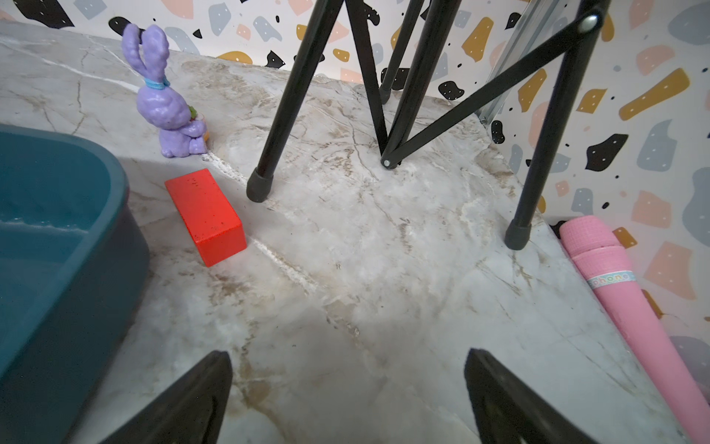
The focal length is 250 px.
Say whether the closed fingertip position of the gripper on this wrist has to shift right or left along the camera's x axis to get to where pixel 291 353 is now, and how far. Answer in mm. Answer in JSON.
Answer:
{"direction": "left", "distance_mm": 35}

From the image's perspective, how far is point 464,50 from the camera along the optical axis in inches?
15.13

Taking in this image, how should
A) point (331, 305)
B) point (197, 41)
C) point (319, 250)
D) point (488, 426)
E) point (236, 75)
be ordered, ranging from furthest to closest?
point (197, 41) → point (236, 75) → point (319, 250) → point (331, 305) → point (488, 426)

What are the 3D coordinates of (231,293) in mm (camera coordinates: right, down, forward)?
(-76, 44, 161)

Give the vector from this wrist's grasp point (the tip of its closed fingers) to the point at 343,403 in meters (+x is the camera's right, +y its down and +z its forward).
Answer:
(-0.004, 0.043, 0.042)

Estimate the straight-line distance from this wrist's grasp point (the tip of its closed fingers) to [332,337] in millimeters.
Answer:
64

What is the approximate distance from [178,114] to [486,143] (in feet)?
1.15

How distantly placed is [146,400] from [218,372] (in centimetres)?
7.2

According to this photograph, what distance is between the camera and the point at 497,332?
179 mm

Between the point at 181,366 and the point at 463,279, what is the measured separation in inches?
7.75

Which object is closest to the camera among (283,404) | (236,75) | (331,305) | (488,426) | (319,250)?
(488,426)

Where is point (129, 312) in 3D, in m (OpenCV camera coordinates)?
(-0.117, 0.045, 0.131)

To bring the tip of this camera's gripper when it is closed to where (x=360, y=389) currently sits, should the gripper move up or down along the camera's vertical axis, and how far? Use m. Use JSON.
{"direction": "down", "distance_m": 0.039}

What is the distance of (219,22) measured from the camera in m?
0.35

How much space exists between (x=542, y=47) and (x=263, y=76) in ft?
1.03

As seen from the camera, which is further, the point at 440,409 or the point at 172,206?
the point at 172,206

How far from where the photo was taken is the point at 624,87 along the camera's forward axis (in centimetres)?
26.7

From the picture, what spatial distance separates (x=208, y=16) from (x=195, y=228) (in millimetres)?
346

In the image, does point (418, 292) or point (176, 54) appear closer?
point (418, 292)

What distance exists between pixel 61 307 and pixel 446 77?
1.571ft

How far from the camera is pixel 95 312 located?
10.6 centimetres

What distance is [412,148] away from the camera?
0.23m

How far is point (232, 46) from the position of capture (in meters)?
0.37

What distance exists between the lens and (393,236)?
21.3 centimetres

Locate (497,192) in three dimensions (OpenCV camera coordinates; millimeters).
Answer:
(167, -29, 280)

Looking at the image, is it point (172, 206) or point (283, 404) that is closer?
point (283, 404)

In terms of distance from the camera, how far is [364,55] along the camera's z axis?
0.556 ft
